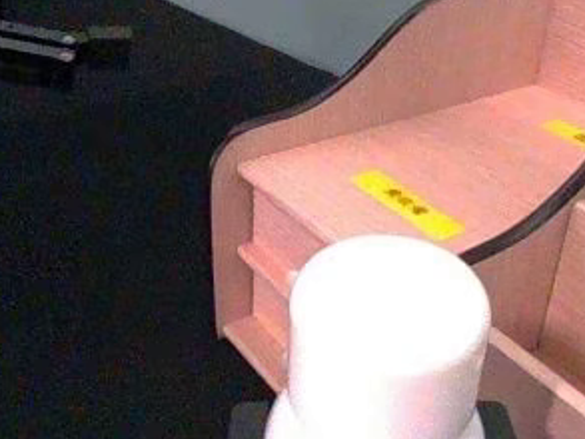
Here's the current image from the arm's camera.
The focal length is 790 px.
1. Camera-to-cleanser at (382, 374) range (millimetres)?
117
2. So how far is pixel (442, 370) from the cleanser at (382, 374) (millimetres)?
9
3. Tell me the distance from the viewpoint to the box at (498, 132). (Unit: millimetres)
337
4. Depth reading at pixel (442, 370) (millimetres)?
118
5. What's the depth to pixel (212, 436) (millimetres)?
299
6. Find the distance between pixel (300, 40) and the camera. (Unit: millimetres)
631
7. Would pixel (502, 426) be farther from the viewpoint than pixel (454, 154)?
no
